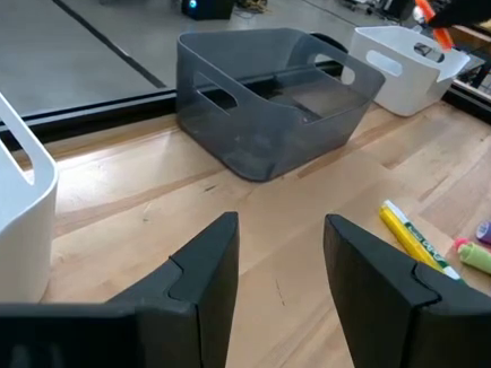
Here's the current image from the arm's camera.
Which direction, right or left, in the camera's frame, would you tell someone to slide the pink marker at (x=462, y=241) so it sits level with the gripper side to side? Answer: left
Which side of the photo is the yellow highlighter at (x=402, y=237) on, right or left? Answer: right
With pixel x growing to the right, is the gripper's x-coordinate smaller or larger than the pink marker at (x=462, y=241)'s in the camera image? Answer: smaller
